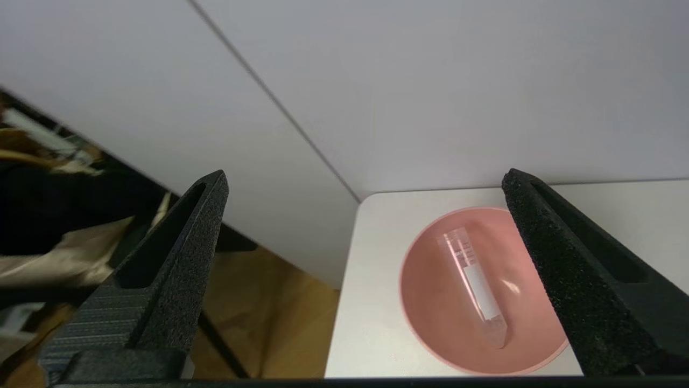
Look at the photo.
<question>For this image, determine the depth of the point at column 478, row 311. Answer in m. No need to be exact.</question>
<answer>Its depth is about 0.33 m.</answer>
<question>For this image, determine the depth of the point at column 546, row 77. Answer in m. No need to be exact.</question>
<answer>That's 0.27 m.</answer>
<question>How far back from the lens is the point at column 524, row 179 (m)? No need to be exact.</question>
<answer>Depth: 0.11 m.</answer>
<question>Estimate depth: the point at column 252, row 120. Answer in m. No need to be exact.</question>
<answer>Depth: 0.40 m.</answer>
<question>How much deeper does the point at column 245, row 319 sit in the image than the point at column 25, row 146 (m)? No need to be exact.</question>
<answer>Roughly 0.65 m farther from the camera.</answer>
<question>please estimate depth for the point at column 467, row 286
Answer in m. No need to be exact.</question>
<answer>The depth is 0.34 m.</answer>
